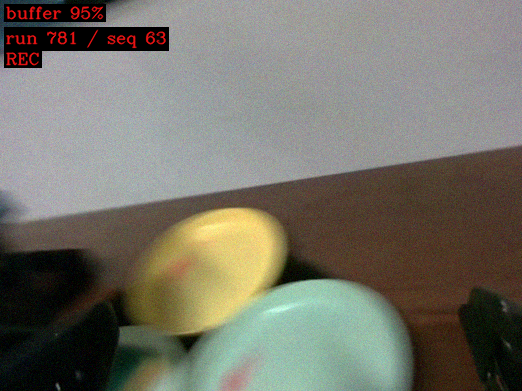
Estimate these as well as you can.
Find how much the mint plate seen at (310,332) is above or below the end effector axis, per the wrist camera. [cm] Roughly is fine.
The mint plate seen at (310,332) is 17 centimeters down.

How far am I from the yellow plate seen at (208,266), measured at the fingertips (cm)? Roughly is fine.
That's about 36 centimeters.

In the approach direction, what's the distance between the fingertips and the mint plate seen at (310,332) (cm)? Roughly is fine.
Still 16 centimeters.

